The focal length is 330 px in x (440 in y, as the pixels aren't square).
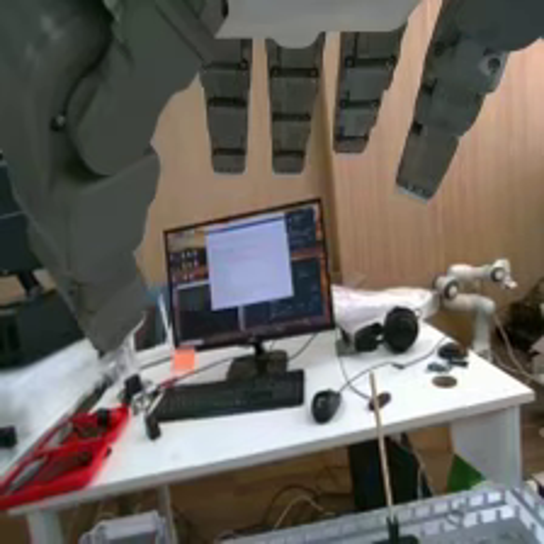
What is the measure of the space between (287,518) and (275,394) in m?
1.024

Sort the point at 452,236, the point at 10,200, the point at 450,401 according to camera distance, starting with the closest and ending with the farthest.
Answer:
1. the point at 450,401
2. the point at 10,200
3. the point at 452,236

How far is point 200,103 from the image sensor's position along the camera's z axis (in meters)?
2.538

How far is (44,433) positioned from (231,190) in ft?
6.057

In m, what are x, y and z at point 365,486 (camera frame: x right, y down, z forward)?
(0.356, 0.645, 1.310)

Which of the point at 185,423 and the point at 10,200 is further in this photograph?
the point at 10,200

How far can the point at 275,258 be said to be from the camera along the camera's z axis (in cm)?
109.0

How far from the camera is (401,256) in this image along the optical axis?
100.54 inches

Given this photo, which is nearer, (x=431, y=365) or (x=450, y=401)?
(x=450, y=401)

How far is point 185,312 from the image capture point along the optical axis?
1.126 m

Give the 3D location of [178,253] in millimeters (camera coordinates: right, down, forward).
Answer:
(-330, -44, 1134)

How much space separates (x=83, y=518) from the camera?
70.99 inches

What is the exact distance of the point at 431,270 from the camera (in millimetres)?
2599

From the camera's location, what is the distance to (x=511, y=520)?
40.8 centimetres

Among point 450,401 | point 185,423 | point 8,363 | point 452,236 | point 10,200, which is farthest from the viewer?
point 452,236

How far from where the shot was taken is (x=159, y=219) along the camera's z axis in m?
2.580

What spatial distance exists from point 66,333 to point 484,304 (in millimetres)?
2638

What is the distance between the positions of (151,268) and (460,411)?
233.0 centimetres

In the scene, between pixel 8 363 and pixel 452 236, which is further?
pixel 452 236

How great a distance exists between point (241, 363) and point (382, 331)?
0.482m

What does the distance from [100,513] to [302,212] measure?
1.710 metres

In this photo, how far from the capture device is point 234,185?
2595 mm

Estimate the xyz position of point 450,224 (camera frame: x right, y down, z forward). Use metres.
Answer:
(1.380, -0.275, 2.612)
